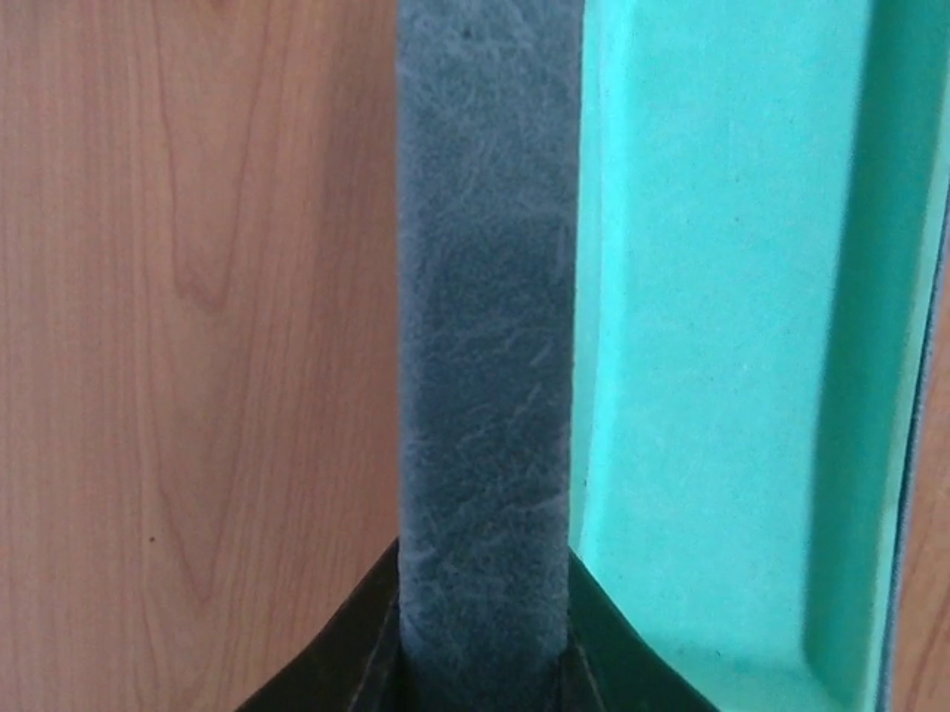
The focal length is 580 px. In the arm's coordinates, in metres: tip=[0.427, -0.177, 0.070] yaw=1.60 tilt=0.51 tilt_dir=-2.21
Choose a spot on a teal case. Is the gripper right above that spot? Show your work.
Teal case: at (766, 137)
Spot straight below the gripper: (560, 480)
Gap right in the image ≈ 0.041 m
Gap up in the image ≈ 0.075 m
Image right, in the arm's axes = (cos(yaw), sin(yaw)) = (cos(1.60), sin(1.60)) = (-0.029, 1.000)
Image up, in the arm's axes = (-sin(yaw), cos(yaw)) = (-1.000, -0.029)
Move = gap right × image right + gap up × image up = 0.041 × (-0.029, 1.000) + 0.075 × (-1.000, -0.029) = (-0.076, 0.039) m
Goal = tip + move = (0.427, -0.177) + (-0.076, 0.039) = (0.351, -0.138) m
Length of the move = √((-0.076)² + 0.039²) = 0.085 m
Lined up (within 0.02 m)? 0.085 ≥ 0.02, so no
